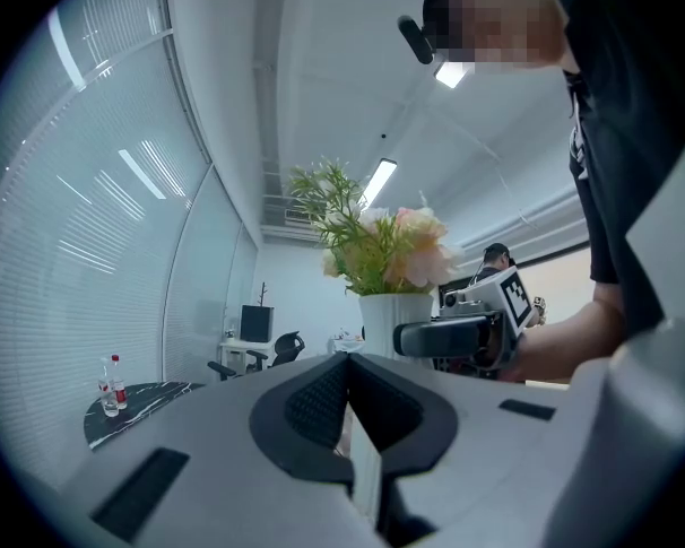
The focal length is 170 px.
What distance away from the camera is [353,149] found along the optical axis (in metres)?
2.13

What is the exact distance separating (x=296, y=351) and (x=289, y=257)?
251.2cm

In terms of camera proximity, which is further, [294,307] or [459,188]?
[294,307]

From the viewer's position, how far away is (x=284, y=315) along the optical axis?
3196mm

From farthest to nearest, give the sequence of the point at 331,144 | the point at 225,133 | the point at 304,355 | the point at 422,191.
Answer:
the point at 304,355
the point at 422,191
the point at 331,144
the point at 225,133

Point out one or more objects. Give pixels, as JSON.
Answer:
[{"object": "vase", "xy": [393, 312]}]

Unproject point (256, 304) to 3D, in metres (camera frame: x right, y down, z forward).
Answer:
(-1.666, 0.595, 3.079)

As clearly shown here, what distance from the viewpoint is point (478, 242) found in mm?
1644

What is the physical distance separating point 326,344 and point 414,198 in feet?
10.90

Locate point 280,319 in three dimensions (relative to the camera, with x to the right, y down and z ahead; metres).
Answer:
(-1.193, 0.881, 3.162)

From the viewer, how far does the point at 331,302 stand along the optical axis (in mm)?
3490

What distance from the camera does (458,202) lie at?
2326 mm

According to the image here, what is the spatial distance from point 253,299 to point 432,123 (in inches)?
157.69

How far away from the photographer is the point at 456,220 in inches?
93.64

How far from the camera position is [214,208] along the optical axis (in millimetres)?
1394

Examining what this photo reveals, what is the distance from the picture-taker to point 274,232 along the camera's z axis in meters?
3.23

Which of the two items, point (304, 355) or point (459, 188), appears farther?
point (304, 355)

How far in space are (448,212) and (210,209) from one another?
10.876 feet
